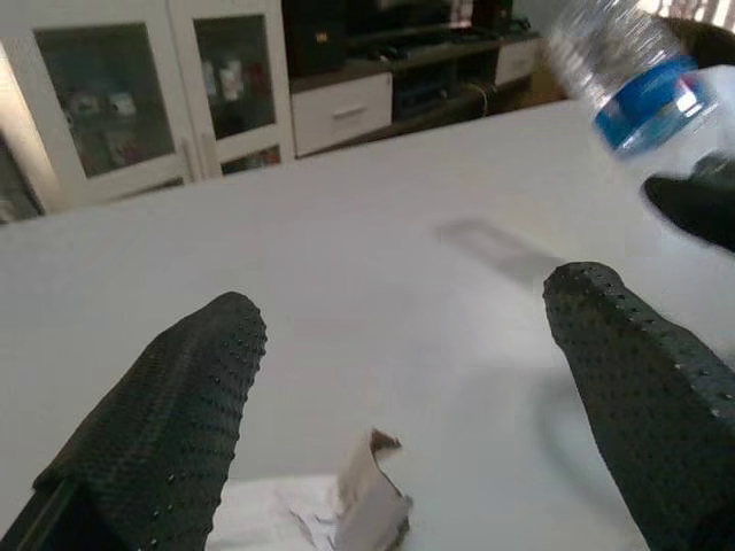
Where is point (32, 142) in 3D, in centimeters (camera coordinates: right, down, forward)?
(-67.1, -26.0, 91.6)

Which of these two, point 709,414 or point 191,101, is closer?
point 709,414

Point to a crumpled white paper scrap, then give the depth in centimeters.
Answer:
(362, 511), 16.9 centimeters

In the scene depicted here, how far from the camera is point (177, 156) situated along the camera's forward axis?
3.666 feet

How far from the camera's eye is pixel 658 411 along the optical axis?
2.62 inches

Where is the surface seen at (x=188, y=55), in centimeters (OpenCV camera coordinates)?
(-41.8, -49.9, 105.6)

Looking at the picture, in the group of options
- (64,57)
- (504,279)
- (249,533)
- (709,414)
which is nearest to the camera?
(709,414)

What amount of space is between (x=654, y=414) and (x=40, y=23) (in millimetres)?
1097

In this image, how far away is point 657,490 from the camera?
67 mm

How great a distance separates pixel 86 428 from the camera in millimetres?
61

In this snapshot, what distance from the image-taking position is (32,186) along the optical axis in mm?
1012

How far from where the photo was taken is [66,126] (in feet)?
3.038

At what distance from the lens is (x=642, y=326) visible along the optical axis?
0.072 meters

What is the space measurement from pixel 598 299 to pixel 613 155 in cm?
20.7

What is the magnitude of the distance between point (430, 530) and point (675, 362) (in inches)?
6.01

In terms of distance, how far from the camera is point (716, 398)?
0.195 ft

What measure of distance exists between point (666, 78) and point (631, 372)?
216 mm

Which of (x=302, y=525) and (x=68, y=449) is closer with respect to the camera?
(x=68, y=449)
